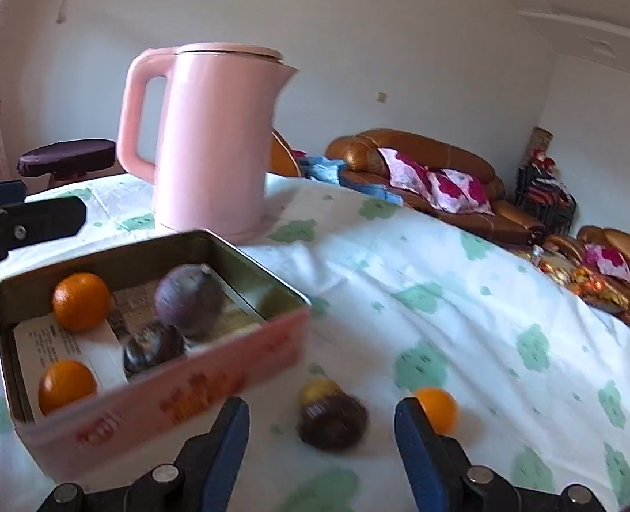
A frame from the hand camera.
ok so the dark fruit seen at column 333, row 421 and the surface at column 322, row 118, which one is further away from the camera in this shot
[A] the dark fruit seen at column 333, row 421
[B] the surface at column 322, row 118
[B] the surface at column 322, row 118
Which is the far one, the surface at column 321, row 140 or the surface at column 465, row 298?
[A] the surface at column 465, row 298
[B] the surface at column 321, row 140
[B] the surface at column 321, row 140
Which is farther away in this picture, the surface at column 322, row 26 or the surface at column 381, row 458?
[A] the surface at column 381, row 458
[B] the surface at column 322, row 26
[B] the surface at column 322, row 26
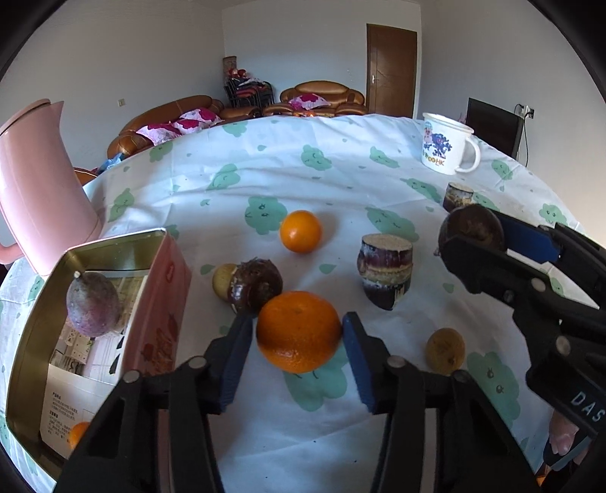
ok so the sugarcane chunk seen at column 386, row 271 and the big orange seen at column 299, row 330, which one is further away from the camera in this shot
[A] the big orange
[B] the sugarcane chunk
[B] the sugarcane chunk
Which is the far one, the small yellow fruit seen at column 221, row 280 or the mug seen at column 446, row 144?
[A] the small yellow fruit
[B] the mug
[B] the mug
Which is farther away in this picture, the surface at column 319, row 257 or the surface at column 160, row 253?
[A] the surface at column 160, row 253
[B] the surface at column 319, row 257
[B] the surface at column 319, row 257
